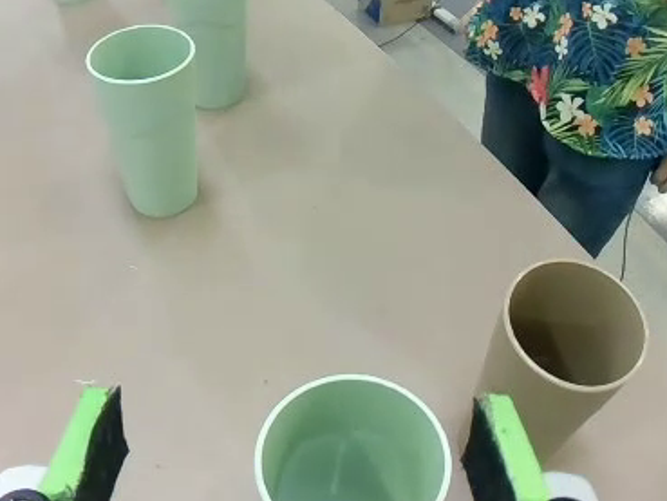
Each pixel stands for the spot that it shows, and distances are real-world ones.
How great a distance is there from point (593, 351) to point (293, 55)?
1.787 feet

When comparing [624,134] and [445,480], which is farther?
[624,134]

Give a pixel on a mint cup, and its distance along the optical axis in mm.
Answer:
(349, 482), 390 mm

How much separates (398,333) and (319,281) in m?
0.083

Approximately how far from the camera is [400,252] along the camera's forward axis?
57.8 centimetres

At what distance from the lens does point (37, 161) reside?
62.8 cm

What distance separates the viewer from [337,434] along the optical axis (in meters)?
0.344

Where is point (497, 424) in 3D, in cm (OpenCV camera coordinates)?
(3.2, 3.3, 11.9)

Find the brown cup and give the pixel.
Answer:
(559, 359)

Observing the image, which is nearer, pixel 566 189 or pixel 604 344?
pixel 604 344

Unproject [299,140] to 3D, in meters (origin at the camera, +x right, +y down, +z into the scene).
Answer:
(-0.035, -0.116, 0.672)

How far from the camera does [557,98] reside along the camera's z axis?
0.809 m

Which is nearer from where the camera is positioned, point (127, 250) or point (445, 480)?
point (445, 480)

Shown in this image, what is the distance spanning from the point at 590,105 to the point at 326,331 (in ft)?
1.624

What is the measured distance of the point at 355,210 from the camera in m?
0.610

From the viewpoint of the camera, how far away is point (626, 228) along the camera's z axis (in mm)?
1873

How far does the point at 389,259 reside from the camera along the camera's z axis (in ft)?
1.882

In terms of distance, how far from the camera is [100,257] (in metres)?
0.552
